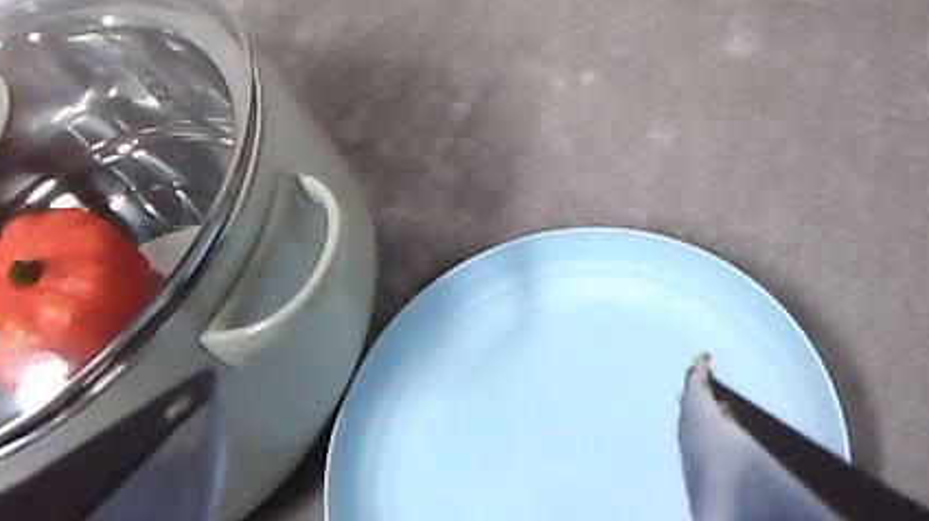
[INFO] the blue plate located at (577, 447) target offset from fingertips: 2.0 in to the right, 6.4 in down and 8.6 in forward
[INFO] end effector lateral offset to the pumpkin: 6.3 in to the left
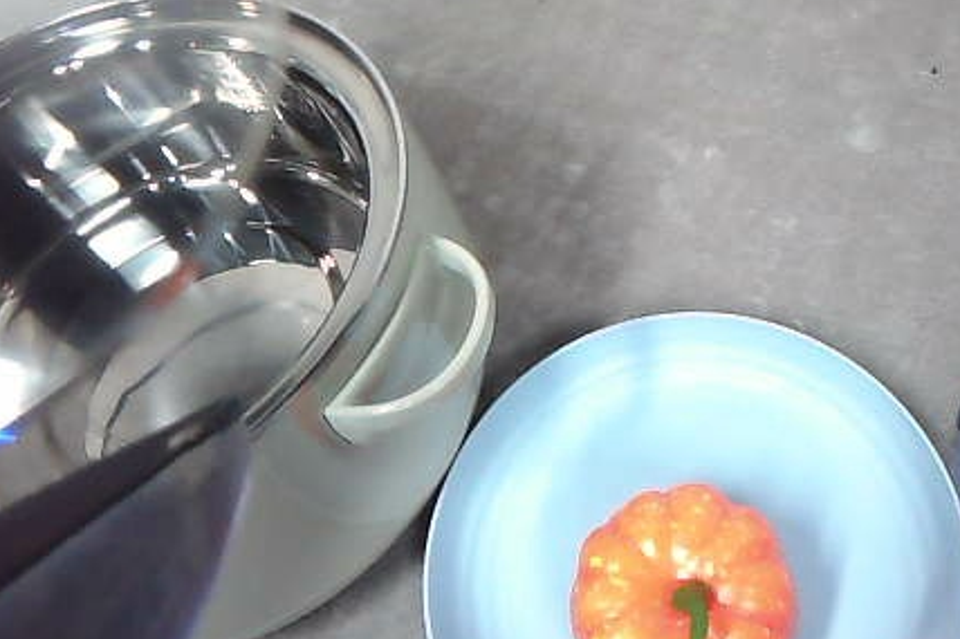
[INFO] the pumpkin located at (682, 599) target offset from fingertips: 1.0 in to the right, 6.2 in down and 5.8 in forward
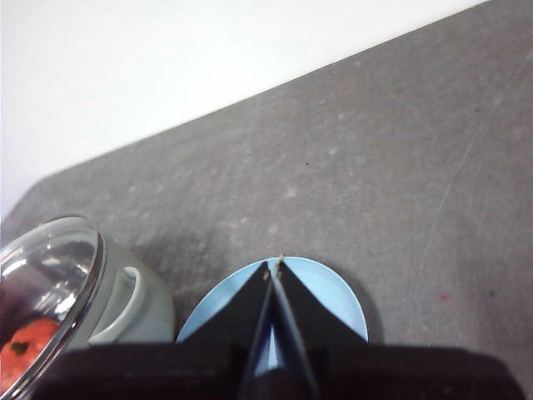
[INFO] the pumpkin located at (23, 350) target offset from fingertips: 9.3 in to the left, 7.6 in down and 6.6 in forward
